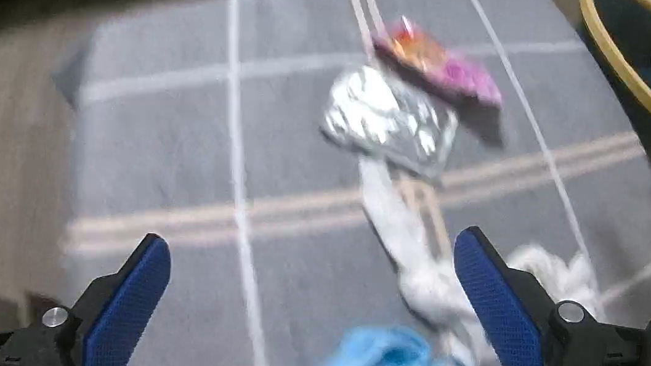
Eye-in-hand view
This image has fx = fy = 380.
- the silver foil packet real-world length: 10.1 centimeters
- the silver foil packet distance to camera: 27.5 centimeters
- distance the silver foil packet at 376,113 to the yellow-rimmed teal bin at 626,21: 47.0 centimeters
